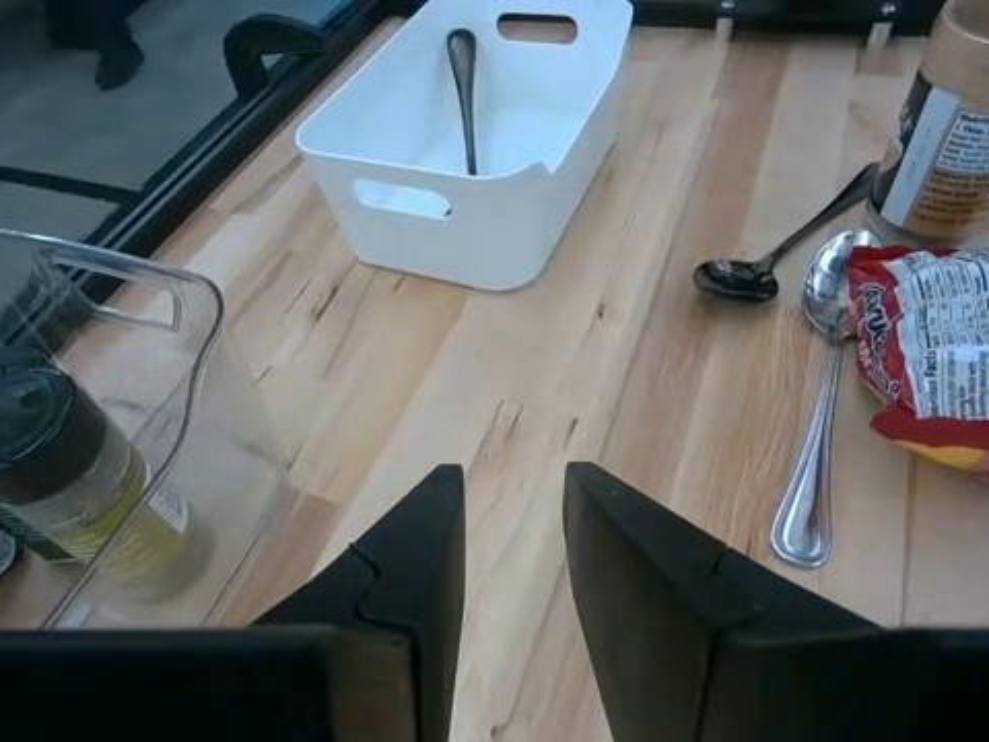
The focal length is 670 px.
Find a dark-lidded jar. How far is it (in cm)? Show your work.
Position in the image: (42, 450)
Edge pixels: (42, 530), (115, 425)
Apparent size = sqrt((115 - 42)**2 + (530 - 425)**2) = 128 px
True size ~ 4.3 cm
Distance = focal length * true size / apparent size = 670 * 4.3 / 128 = 22.5 cm
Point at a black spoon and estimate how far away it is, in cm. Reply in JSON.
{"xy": [738, 279], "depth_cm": 33.7}
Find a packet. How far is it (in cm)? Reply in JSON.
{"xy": [985, 320], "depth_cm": 26.0}
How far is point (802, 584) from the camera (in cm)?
25.3
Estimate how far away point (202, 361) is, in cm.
22.9
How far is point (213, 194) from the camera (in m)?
0.487
